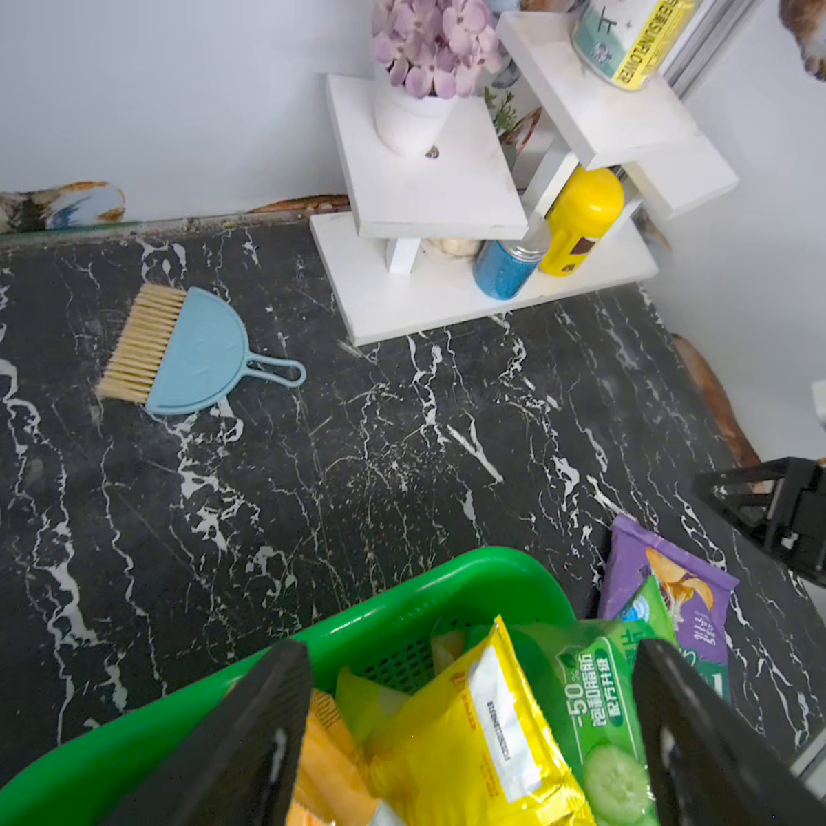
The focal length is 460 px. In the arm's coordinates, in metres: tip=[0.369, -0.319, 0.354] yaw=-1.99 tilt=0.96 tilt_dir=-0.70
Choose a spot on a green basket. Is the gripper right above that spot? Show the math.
Green basket: pixel (374, 638)
Where the gripper would land: (340, 645)
Error right in the picture ≈ 0.027 m
Error up in the picture ≈ 0.003 m
Picture right, in the arm's axes = (cos(yaw), sin(yaw)) = (cos(-1.99), sin(-1.99)) = (-0.407, -0.913)
Picture up, in the arm's axes = (-sin(yaw), cos(yaw)) = (0.913, -0.407)
Move = error right × picture right + error up × picture up = 0.027 × (-0.407, -0.913) + 0.003 × (0.913, -0.407) = (-0.008, -0.026) m
Goal = tip + move = (0.369, -0.319) + (-0.008, -0.026) = (0.361, -0.345) m
Length of the move = √((-0.008)² + (-0.026)²) = 0.027 m
Lined up (within 0.02 m)? 0.027 ≥ 0.02, so no
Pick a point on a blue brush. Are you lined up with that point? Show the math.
Blue brush: pixel (181, 356)
Where the gripper would land: (340, 645)
Error right in the picture ≈ -0.156 m
Error up in the picture ≈ 0.220 m
Picture right, in the arm's axes = (cos(yaw), sin(yaw)) = (cos(-1.99), sin(-1.99)) = (-0.407, -0.913)
Picture up, in the arm's axes = (-sin(yaw), cos(yaw)) = (0.913, -0.407)
Move = error right × picture right + error up × picture up = -0.156 × (-0.407, -0.913) + 0.220 × (0.913, -0.407) = (0.264, 0.053) m
Goal = tip + move = (0.369, -0.319) + (0.264, 0.053) = (0.633, -0.266) m
Length of the move = √(0.264² + 0.053²) = 0.269 m
Lined up (within 0.02 m)? 0.269 ≥ 0.02, so no
